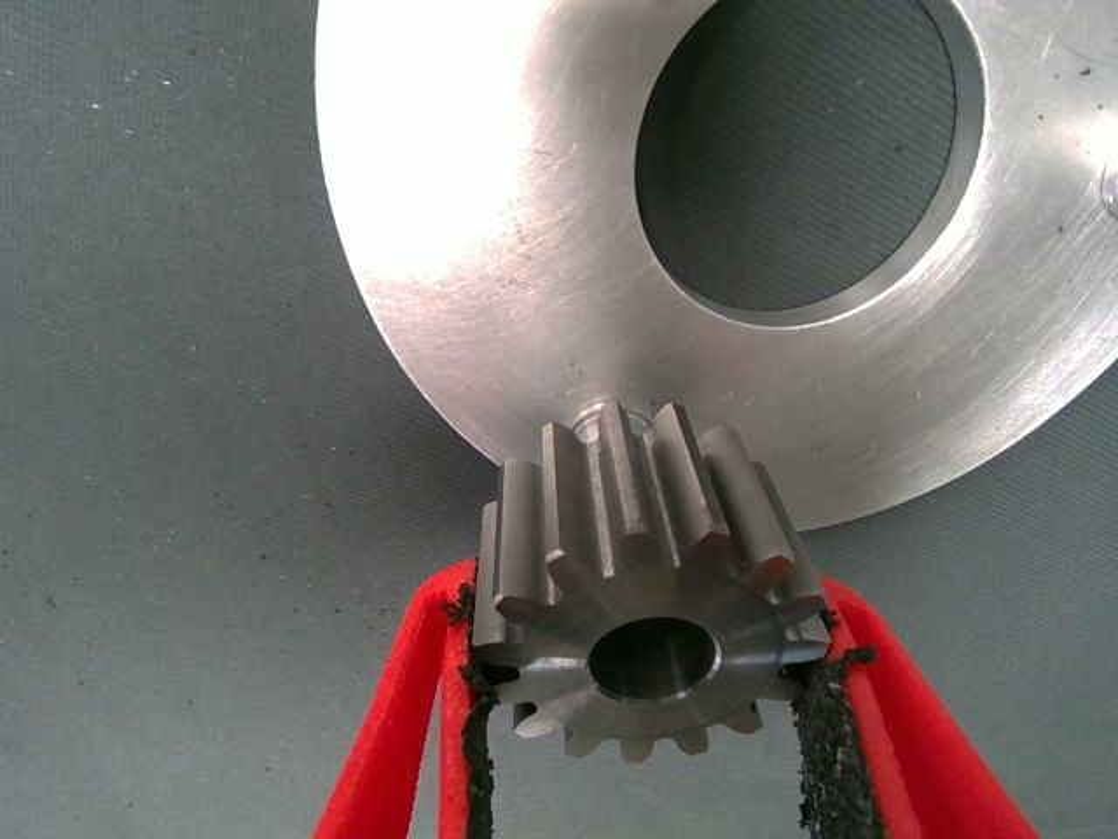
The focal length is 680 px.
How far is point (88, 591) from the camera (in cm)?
13.7
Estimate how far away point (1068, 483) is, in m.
0.140
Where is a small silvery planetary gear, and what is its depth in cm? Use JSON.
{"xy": [650, 593], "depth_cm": 7.3}
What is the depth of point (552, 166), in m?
0.096
